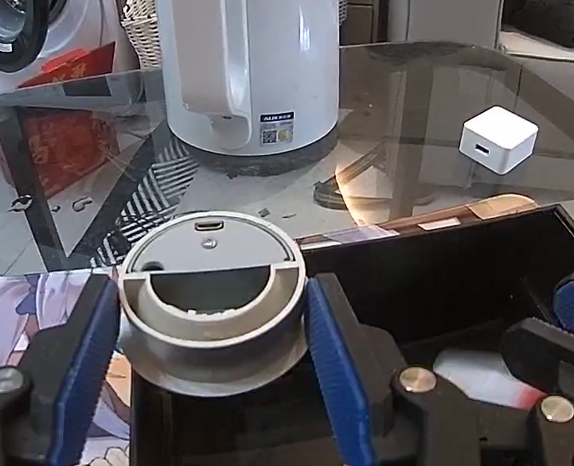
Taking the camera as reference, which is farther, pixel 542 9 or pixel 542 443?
pixel 542 9

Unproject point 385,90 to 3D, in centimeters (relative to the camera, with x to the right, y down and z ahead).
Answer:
(9.6, -13.2, 44.4)

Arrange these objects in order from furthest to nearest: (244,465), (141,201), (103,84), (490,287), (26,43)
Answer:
1. (26,43)
2. (103,84)
3. (141,201)
4. (490,287)
5. (244,465)

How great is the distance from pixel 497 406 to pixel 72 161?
0.343 metres

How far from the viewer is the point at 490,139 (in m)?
0.335

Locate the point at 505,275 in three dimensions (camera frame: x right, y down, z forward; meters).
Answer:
(0.100, 0.022, 0.208)

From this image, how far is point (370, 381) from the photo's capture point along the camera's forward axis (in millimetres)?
86

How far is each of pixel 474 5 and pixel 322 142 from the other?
0.571 meters

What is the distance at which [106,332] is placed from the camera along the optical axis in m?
0.103

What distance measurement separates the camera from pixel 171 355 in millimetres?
116

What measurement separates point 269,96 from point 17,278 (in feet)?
0.673

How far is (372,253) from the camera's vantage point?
0.177 m

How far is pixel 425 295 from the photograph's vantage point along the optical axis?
201 mm

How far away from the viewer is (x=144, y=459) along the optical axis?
0.120 meters

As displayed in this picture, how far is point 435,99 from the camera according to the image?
0.431m

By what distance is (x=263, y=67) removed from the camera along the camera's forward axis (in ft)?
1.037

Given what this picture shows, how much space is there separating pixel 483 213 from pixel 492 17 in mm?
619

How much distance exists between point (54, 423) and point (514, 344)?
0.365 ft

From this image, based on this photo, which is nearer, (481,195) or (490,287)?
(490,287)

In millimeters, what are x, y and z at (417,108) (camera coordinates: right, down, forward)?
(119, -107, 416)

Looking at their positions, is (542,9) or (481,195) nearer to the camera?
(481,195)

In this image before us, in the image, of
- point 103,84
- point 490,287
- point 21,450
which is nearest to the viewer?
point 21,450

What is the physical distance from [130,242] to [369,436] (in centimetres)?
23.1
